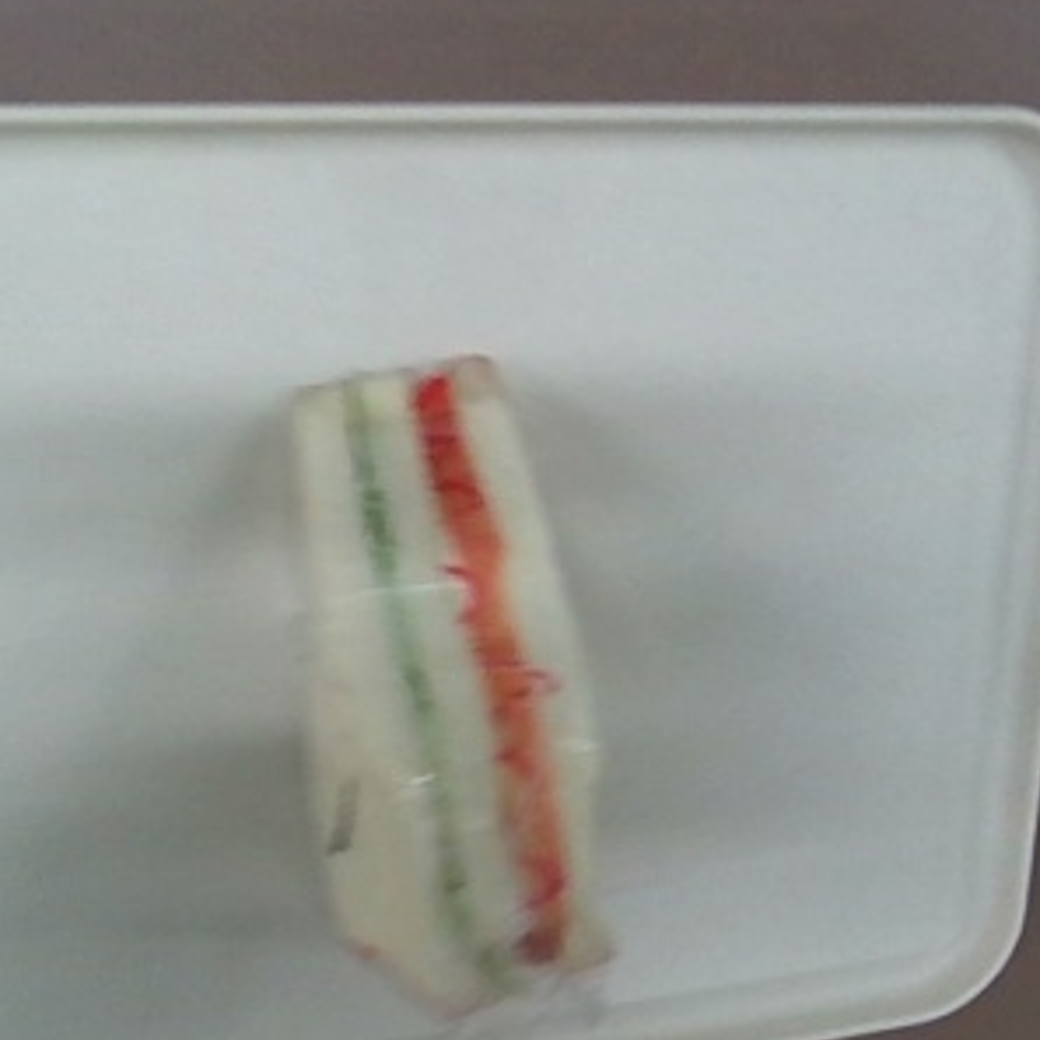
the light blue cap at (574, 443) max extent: no light blue cap in view
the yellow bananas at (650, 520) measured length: not in the image
